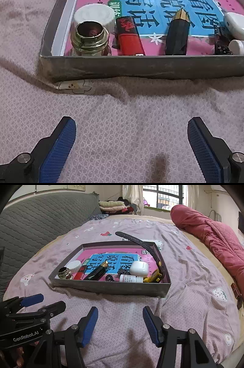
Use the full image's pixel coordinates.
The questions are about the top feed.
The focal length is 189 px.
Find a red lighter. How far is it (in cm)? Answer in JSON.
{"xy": [129, 41], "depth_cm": 19.7}
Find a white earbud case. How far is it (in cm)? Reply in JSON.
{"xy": [242, 27], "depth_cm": 21.0}
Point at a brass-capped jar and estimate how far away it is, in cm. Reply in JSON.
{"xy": [91, 39], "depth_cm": 16.3}
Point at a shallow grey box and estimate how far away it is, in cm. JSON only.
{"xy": [161, 68], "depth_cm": 17.3}
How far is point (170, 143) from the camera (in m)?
0.152
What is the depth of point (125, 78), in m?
0.178
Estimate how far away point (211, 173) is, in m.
0.074
